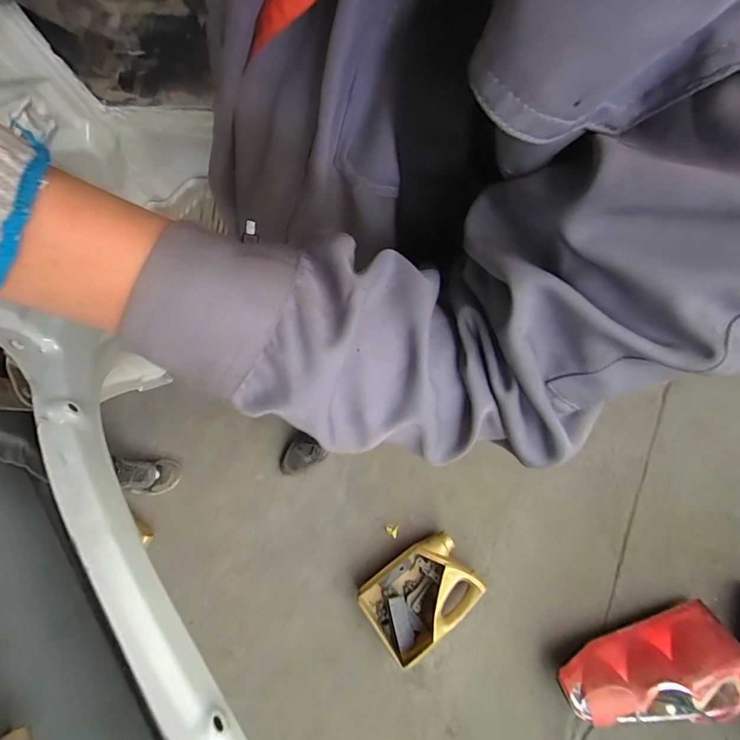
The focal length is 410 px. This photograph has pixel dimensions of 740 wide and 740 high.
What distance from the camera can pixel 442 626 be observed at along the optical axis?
1.032 metres

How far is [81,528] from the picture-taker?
0.250 m

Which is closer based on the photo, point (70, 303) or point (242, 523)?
point (70, 303)

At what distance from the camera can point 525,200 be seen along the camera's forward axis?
15.4 cm

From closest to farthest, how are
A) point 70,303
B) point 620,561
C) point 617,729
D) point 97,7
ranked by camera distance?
point 70,303 < point 97,7 < point 617,729 < point 620,561

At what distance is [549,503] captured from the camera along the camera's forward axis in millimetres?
1212

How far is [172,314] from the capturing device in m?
0.141

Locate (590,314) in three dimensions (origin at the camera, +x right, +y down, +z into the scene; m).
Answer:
(0.078, -0.020, 0.147)

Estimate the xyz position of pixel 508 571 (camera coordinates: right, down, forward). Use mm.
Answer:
(390, 569, 1166)

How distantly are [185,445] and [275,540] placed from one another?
1.384 ft

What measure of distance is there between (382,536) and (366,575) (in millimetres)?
111

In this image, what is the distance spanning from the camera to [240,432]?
1.270 m

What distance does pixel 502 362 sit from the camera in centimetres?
17.6

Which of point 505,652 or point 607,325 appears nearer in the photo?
point 607,325

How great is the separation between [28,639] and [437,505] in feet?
3.437

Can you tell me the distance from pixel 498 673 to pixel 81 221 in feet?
4.409

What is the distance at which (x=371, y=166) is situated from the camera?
0.707ft

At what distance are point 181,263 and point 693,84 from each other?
0.522 ft

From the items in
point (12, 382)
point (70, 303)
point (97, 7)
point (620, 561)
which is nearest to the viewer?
point (70, 303)

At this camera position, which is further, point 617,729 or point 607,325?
point 617,729

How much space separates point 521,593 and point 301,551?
626 millimetres

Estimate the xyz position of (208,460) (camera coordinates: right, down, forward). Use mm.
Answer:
(-504, 283, 1286)

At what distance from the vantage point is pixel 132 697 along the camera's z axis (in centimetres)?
31.0
